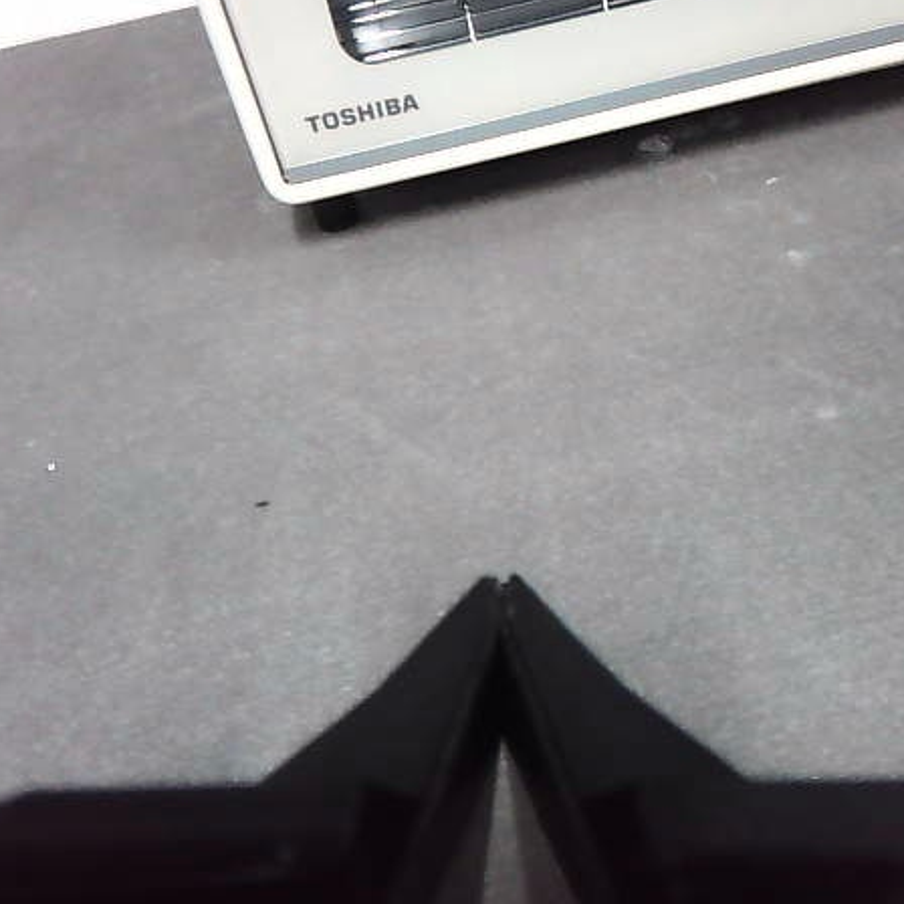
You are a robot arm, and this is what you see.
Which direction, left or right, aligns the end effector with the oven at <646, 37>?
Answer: Right.
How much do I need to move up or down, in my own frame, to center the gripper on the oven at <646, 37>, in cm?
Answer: 8.5 centimeters up.
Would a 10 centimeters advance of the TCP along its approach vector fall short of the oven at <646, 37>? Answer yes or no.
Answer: Yes.
